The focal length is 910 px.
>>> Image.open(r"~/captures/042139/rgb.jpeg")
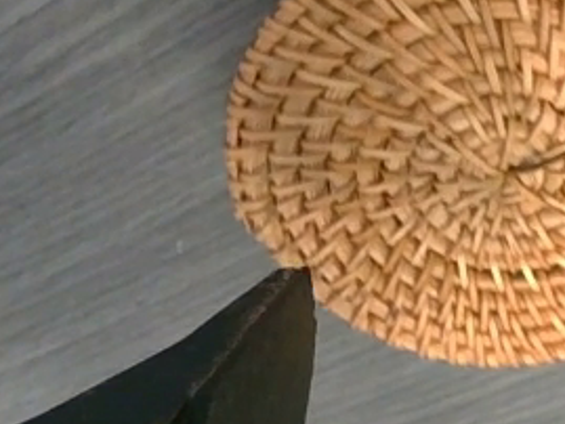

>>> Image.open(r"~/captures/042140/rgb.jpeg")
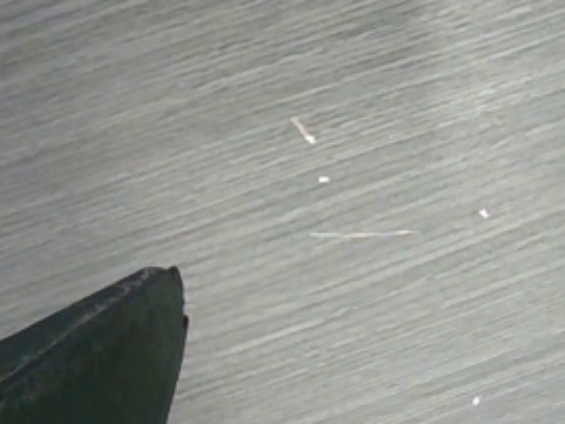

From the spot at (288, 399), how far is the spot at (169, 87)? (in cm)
11.8 centimetres.
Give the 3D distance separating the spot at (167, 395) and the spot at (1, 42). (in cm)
17.4 centimetres.
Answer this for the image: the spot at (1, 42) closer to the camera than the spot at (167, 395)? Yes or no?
No.
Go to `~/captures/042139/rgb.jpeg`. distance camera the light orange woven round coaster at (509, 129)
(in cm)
15.2 centimetres.
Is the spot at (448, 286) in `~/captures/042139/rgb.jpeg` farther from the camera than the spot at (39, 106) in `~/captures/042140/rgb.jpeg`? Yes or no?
No.
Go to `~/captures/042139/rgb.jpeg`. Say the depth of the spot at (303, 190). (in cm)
16.7 centimetres.
